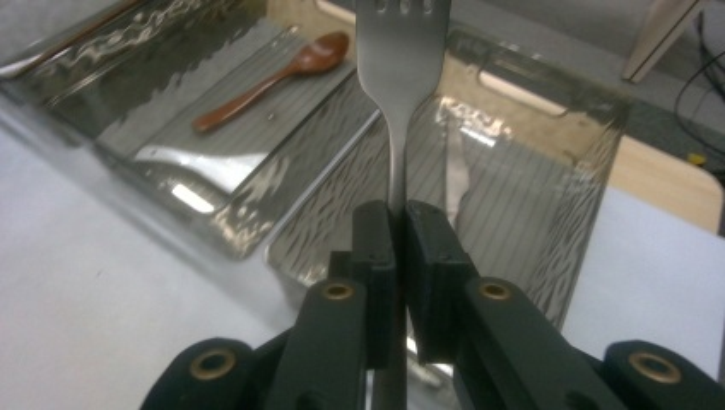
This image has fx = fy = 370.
> Estimate the distance between the camera and pixel x=500, y=175.
a: 522 millimeters
b: 334 millimeters
b: 334 millimeters
> Can you tell me whether pixel x=399, y=123 or pixel x=642, y=23 is closer to the camera?
a: pixel x=642, y=23
b: pixel x=399, y=123
b: pixel x=399, y=123
> Along the camera's viewing axis, how much farther is pixel x=607, y=64 than pixel x=582, y=241?
a: 2414 millimeters
b: 9082 millimeters
c: 4683 millimeters
d: 1245 millimeters
d: 1245 millimeters
> Range to pixel x=127, y=357?
a: 243 millimeters
b: 340 millimeters
c: 174 millimeters
a: 243 millimeters
> Tell me the distance from the viewpoint to pixel x=146, y=308.
a: 260 millimeters
b: 156 millimeters
c: 432 millimeters
a: 260 millimeters
